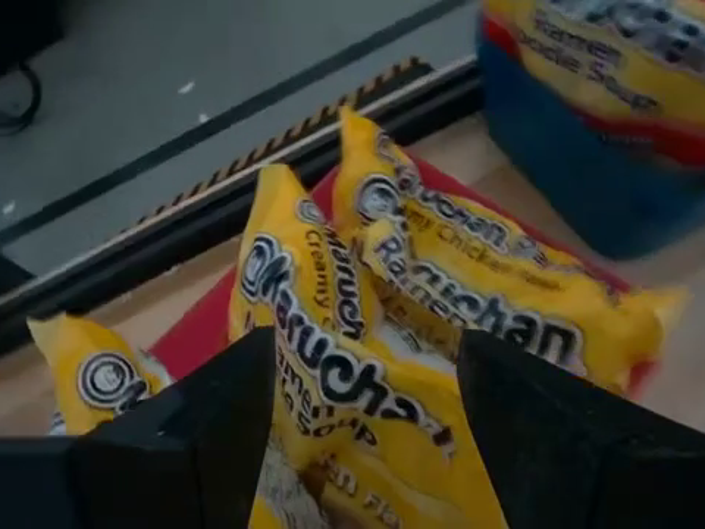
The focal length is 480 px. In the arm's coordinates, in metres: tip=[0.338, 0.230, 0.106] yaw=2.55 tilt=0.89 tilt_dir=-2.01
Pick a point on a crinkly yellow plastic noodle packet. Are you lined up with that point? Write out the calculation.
Crinkly yellow plastic noodle packet: pixel (381, 412)
Spot straight below the gripper: (378, 372)
Error right in the image ≈ 0.000 m
Error up in the image ≈ -0.009 m
Image right, in the arm's axes = (cos(yaw), sin(yaw)) = (cos(2.55), sin(2.55)) = (-0.830, 0.558)
Image up, in the arm's axes = (-sin(yaw), cos(yaw)) = (-0.558, -0.830)
Move = error right * image right + error up * image up = 0.000 * (-0.830, 0.558) + (-0.009) * (-0.558, -0.830) = (0.005, 0.007) m
Target = tip + move = (0.338, 0.230) + (0.005, 0.007) = (0.343, 0.237) m
Length of the move = sqrt(0.005^2 + 0.007^2) = 0.009 m
Lined up (within 0.02 m)? 0.009 < 0.02, so yes
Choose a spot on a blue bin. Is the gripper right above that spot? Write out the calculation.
Blue bin: pixel (633, 204)
Spot straight below the gripper: (378, 372)
Error right in the image ≈ 0.096 m
Error up in the image ≈ 0.072 m
Image right, in the arm's axes = (cos(yaw), sin(yaw)) = (cos(2.55), sin(2.55)) = (-0.830, 0.558)
Image up, in the arm's axes = (-sin(yaw), cos(yaw)) = (-0.558, -0.830)
Move = error right * image right + error up * image up = 0.096 * (-0.830, 0.558) + 0.072 * (-0.558, -0.830) = (-0.120, -0.006) m
Target = tip + move = (0.338, 0.230) + (-0.120, -0.006) = (0.218, 0.224) m
Length of the move = sqrt((-0.120)^2 + (-0.006)^2) = 0.120 m
Lined up (within 0.02 m)? 0.120 >= 0.02, so no
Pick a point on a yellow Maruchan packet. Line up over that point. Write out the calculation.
Yellow Maruchan packet: pixel (466, 274)
Spot straight below the gripper: (378, 372)
Error right in the image ≈ 0.027 m
Error up in the image ≈ 0.032 m
Image right, in the arm's axes = (cos(yaw), sin(yaw)) = (cos(2.55), sin(2.55)) = (-0.830, 0.558)
Image up, in the arm's axes = (-sin(yaw), cos(yaw)) = (-0.558, -0.830)
Move = error right * image right + error up * image up = 0.027 * (-0.830, 0.558) + 0.032 * (-0.558, -0.830) = (-0.040, -0.011) m
Target = tip + move = (0.338, 0.230) + (-0.040, -0.011) = (0.298, 0.219) m
Length of the move = sqrt((-0.040)^2 + (-0.011)^2) = 0.041 m
Lined up to begin with (within 0.02 m)? 0.041 >= 0.02, so no
